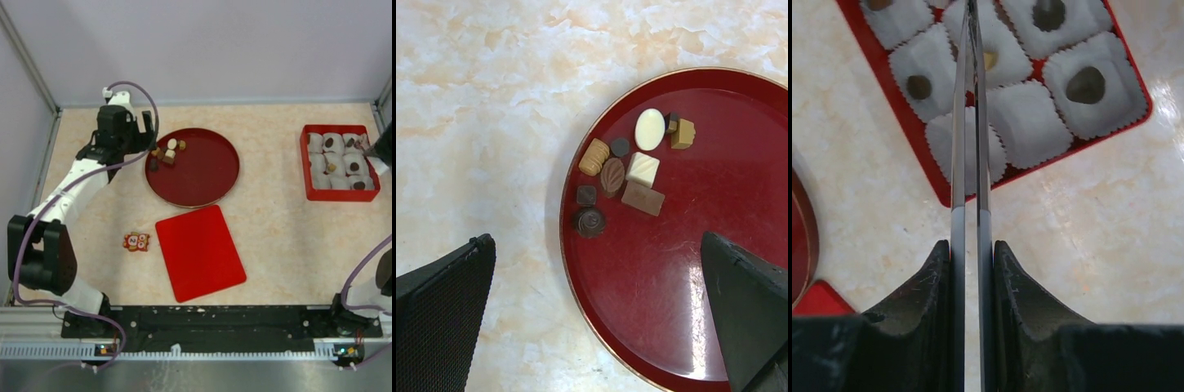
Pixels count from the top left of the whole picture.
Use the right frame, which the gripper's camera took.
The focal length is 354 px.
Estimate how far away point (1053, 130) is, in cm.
33.7
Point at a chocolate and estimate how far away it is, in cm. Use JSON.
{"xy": [1085, 84], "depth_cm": 31.9}
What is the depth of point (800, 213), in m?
0.443
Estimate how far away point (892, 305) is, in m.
0.081
